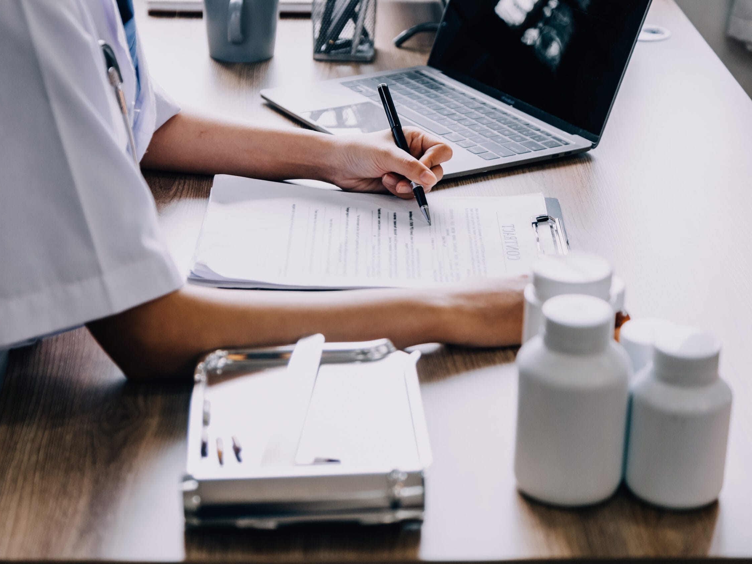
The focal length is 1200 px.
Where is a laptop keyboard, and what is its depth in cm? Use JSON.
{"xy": [458, 115], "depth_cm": 120.1}
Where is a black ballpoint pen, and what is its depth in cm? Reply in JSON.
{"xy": [402, 145], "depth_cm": 104.9}
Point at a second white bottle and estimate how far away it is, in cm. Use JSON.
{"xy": [571, 404], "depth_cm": 66.1}
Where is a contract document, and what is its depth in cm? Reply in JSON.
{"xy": [358, 237], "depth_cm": 95.1}
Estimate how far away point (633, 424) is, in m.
0.68
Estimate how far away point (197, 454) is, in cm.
71.1
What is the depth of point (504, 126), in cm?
117.2
